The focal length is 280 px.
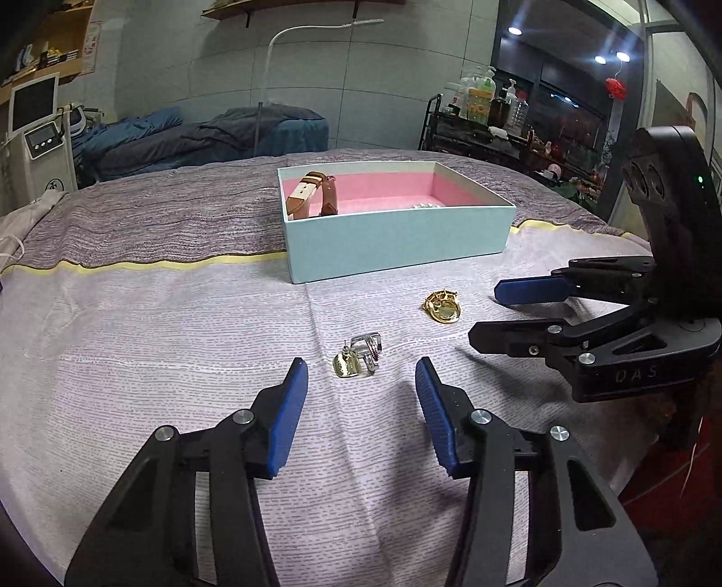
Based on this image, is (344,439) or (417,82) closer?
(344,439)

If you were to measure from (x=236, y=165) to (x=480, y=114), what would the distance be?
0.774m

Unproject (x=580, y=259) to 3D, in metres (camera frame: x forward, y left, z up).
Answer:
(0.159, -0.165, 0.024)

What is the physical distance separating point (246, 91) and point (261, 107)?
847 millimetres

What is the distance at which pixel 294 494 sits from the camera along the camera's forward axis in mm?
86

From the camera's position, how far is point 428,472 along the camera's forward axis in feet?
0.317

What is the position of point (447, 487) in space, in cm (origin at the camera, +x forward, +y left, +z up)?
(9.0, -3.6, -8.2)

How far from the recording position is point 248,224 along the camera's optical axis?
27.3 cm

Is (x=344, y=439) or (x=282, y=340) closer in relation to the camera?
(x=344, y=439)

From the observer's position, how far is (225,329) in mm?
152

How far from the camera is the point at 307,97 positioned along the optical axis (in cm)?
126.2

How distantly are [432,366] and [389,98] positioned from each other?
150.7 centimetres

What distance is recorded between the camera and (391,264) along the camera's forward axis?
0.211m

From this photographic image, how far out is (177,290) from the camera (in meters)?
0.175

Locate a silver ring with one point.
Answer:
(372, 347)

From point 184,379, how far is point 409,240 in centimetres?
17.4

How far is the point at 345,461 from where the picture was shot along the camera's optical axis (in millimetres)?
99

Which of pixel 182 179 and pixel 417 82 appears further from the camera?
pixel 417 82

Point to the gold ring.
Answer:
(443,307)
